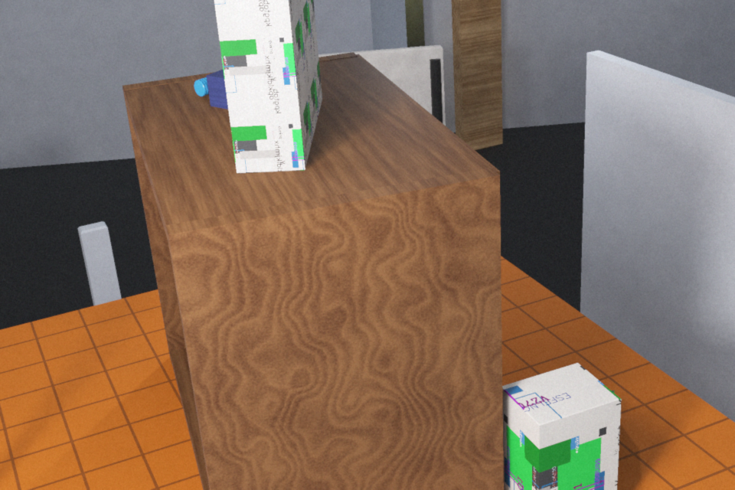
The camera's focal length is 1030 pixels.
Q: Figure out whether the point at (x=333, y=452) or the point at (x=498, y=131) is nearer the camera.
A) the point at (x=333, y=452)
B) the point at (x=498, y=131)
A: A
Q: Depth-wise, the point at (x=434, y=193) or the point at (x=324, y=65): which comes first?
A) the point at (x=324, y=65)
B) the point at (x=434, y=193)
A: B
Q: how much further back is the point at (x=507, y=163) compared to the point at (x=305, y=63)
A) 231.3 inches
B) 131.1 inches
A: B
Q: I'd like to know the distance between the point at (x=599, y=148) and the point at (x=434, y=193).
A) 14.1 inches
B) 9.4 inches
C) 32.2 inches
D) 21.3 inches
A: C
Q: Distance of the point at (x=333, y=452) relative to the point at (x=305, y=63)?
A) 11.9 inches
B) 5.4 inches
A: A
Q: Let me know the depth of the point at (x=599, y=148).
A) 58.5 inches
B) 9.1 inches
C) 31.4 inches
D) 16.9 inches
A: A
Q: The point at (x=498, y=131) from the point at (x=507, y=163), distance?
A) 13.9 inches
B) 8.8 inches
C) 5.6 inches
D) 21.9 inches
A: B
